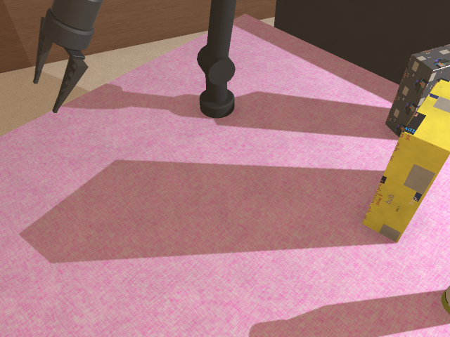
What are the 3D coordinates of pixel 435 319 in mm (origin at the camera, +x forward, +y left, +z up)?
(606, -322, -231)

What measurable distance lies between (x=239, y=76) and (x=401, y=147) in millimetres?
553

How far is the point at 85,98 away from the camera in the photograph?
0.977 m

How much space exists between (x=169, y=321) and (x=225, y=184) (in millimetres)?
286

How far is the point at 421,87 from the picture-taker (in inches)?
30.34

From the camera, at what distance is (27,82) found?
2491 mm

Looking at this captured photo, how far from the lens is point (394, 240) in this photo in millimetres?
696

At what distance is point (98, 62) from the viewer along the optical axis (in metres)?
2.635

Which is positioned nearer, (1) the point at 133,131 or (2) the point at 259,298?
(2) the point at 259,298

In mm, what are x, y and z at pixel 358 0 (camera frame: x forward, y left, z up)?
(1138, -384, 483)

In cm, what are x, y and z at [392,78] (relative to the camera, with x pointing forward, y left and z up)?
(119.3, -50.5, 27.2)

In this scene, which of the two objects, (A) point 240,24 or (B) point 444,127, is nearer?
(B) point 444,127

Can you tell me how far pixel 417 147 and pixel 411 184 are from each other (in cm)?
7.0

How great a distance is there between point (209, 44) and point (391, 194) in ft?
1.494

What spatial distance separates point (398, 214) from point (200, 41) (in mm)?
755

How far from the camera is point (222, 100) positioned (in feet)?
2.973

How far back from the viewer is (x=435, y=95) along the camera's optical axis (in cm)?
60.5

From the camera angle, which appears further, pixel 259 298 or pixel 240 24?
pixel 240 24

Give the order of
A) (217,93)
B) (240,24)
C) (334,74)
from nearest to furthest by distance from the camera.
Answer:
(217,93) → (334,74) → (240,24)

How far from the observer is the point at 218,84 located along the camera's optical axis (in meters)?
0.855

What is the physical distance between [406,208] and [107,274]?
0.500 metres

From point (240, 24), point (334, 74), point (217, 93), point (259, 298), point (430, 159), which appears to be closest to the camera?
point (430, 159)

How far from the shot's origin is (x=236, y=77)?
1.029 meters
